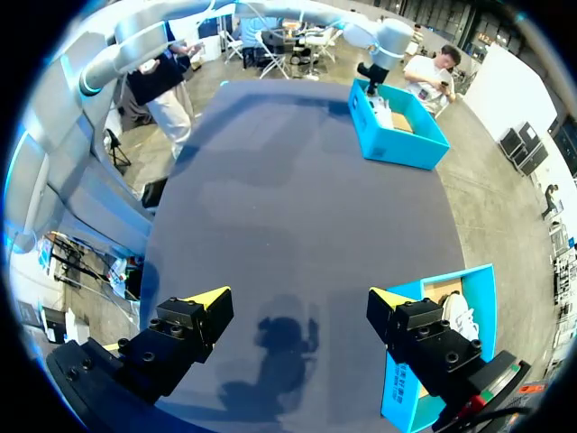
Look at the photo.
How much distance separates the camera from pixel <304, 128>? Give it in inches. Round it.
approx. 24in
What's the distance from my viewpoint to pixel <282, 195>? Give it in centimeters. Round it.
approx. 50cm
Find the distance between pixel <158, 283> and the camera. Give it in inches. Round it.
approx. 15in
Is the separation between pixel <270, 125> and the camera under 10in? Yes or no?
no
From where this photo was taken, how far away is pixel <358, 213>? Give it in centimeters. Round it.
approx. 49cm
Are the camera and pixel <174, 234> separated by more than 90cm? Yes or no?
no
